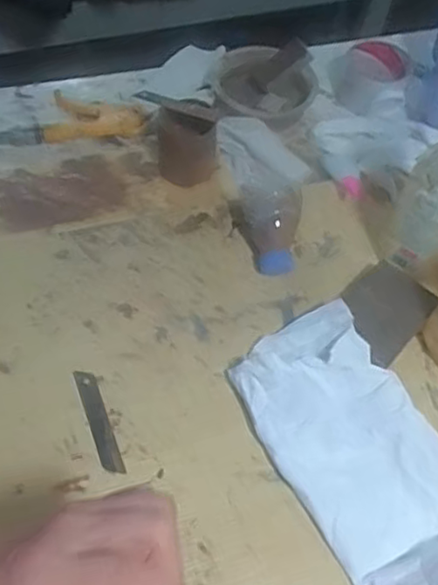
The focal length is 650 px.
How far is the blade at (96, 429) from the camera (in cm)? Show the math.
Edges: (82, 371), (115, 473)
Real size ≈ 9.2 cm
Size in the image = √((115 - 82)² + (473 - 371)²) = 107 px
Depth = focal length × real size / size in the image = 650 × 9.2 / 107 = 55.9 cm
